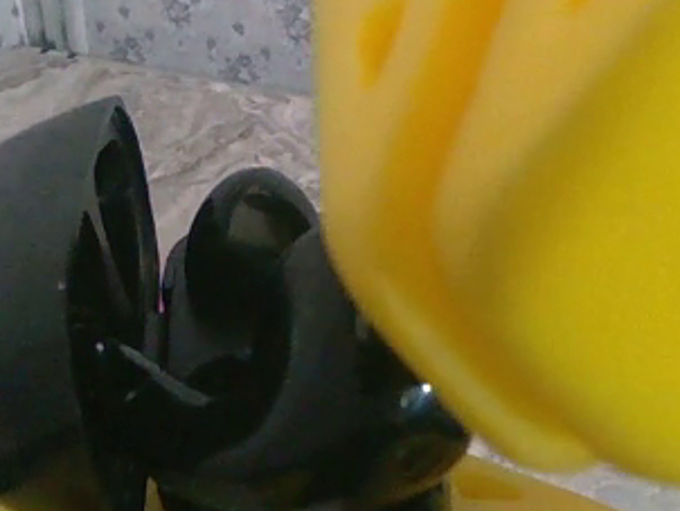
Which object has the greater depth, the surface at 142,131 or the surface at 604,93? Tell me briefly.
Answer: The surface at 142,131, I'd say.
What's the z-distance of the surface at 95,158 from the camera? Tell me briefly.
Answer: 0.071 meters from the camera.
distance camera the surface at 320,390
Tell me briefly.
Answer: 0.062 meters or so.
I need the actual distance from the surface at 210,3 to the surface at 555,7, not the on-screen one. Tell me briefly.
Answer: The distance is about 0.763 meters.
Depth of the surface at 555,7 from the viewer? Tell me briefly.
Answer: 0.032 meters from the camera.
